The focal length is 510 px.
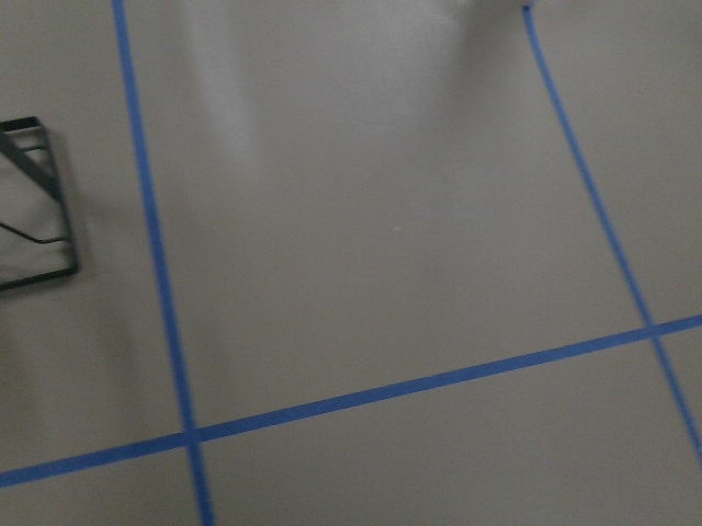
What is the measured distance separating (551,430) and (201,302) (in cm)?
29.4

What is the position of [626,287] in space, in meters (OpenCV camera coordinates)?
(0.239, 0.019, 0.440)

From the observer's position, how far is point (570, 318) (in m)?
0.427

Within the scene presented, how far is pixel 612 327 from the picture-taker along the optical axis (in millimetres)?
429

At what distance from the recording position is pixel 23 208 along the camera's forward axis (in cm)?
40.6

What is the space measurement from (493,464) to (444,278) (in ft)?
0.489

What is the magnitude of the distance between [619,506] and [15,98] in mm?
591

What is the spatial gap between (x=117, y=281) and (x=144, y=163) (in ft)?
0.333

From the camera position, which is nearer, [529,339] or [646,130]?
[529,339]

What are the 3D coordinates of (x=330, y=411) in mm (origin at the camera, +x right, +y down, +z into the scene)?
(-16, 112, 390)

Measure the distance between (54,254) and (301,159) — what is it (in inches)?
8.32

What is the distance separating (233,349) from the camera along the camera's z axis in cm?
39.5

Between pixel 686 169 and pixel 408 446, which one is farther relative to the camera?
pixel 686 169

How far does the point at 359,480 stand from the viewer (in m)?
0.379

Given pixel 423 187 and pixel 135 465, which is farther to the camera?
pixel 423 187

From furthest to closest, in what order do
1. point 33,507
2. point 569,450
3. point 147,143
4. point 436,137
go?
point 436,137 > point 147,143 > point 569,450 > point 33,507

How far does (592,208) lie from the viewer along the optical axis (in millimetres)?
458

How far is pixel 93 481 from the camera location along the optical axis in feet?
1.186

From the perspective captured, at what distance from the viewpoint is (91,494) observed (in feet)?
1.179

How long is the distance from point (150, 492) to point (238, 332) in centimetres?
12.8

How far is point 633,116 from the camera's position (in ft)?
1.603

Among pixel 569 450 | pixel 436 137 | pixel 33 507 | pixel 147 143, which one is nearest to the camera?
pixel 33 507

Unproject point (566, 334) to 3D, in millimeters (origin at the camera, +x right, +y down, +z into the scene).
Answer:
(179, 58, 423)
